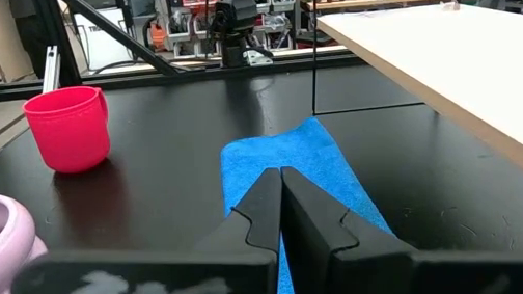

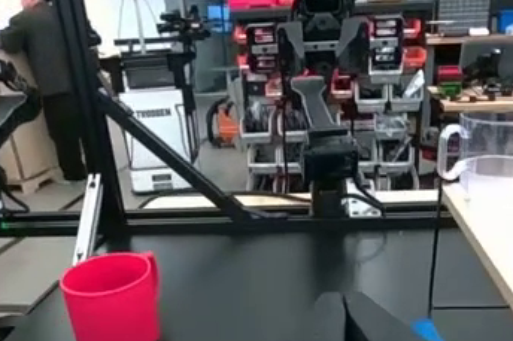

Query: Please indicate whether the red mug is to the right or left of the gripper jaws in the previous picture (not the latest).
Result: left
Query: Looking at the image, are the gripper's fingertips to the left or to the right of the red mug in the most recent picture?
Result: right
